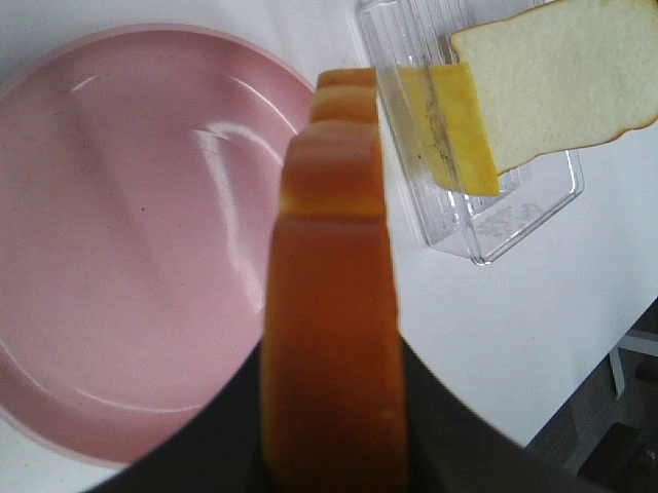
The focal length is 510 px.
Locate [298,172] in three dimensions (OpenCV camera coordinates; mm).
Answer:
(-5, -9, 84)

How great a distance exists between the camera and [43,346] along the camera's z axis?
0.227m

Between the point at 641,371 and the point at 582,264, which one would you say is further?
the point at 641,371

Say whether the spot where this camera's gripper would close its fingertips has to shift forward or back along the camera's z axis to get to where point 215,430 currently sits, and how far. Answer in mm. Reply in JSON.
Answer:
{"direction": "back", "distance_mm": 47}

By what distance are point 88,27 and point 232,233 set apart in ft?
0.403

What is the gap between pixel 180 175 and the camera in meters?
0.265

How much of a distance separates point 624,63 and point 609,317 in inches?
11.65

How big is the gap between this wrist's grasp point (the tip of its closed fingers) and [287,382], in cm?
5.6

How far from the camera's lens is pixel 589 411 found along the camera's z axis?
187.1 centimetres

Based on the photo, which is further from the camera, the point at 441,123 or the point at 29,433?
the point at 441,123

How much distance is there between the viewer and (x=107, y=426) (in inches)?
9.28

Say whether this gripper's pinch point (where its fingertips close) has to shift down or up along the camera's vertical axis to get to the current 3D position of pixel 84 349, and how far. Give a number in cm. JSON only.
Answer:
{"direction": "down", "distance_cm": 2.7}

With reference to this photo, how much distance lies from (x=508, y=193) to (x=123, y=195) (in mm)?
307

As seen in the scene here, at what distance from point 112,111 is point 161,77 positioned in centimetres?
3.0

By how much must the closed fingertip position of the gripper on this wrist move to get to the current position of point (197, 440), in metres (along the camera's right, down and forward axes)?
(-0.018, -0.001, -0.049)

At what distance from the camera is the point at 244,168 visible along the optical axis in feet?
0.934

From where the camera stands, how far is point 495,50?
35.9 centimetres

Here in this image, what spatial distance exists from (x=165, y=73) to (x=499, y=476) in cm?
24.3

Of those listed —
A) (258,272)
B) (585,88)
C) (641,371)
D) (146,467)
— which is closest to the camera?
(146,467)

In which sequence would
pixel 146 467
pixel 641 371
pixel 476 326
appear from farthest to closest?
pixel 641 371 → pixel 476 326 → pixel 146 467

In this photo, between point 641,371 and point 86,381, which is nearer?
point 86,381

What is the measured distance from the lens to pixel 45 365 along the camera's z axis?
0.227 metres

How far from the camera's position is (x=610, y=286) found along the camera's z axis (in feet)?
1.748

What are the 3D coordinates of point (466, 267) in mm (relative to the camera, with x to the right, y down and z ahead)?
(110, 35, 404)

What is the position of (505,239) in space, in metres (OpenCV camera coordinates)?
(0.124, 0.011, 0.355)

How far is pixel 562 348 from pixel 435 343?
0.576 feet

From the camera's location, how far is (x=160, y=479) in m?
0.061
